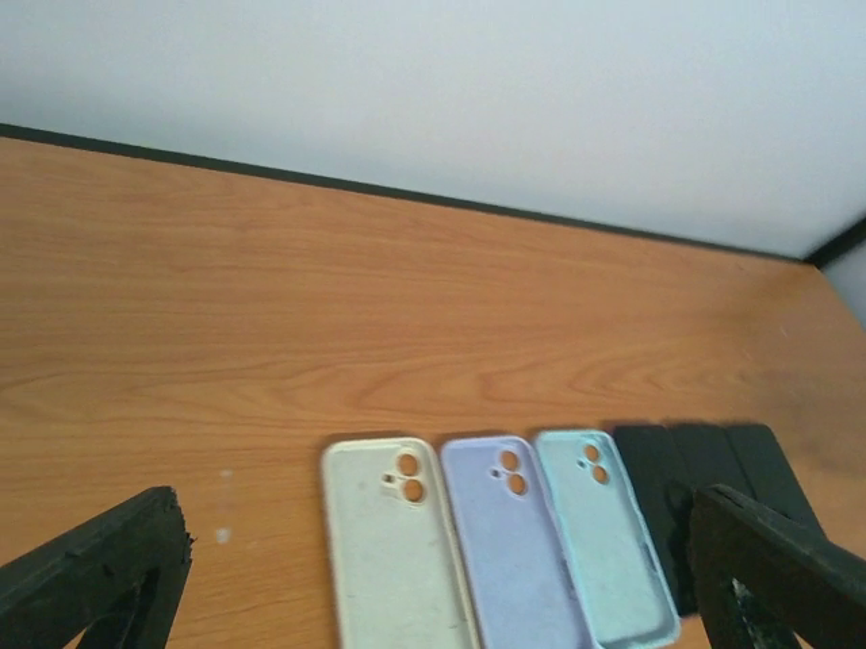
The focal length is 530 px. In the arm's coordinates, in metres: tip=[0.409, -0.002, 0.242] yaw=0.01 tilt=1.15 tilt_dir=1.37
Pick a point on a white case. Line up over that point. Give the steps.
White case: at (393, 541)
Going straight down, the gripper lands: below the image
Offset right in the image ~ 0.072 m
Offset up in the image ~ 0.064 m
Image right, in the arm's axes = (cos(yaw), sin(yaw)) = (cos(0.01), sin(0.01)) = (1.000, 0.010)
Image up, in the arm's axes = (-sin(yaw), cos(yaw)) = (-0.010, 1.000)
Move = offset right * image right + offset up * image up = 0.072 * (1.000, 0.010) + 0.064 * (-0.010, 1.000) = (0.071, 0.065) m
Target = tip + move = (0.409, -0.002) + (0.071, 0.065) = (0.480, 0.063) m
Length of the move = sqrt(0.071**2 + 0.065**2) = 0.096 m
Lined up before moving (within 0.02 m)? 0.096 >= 0.02, so no
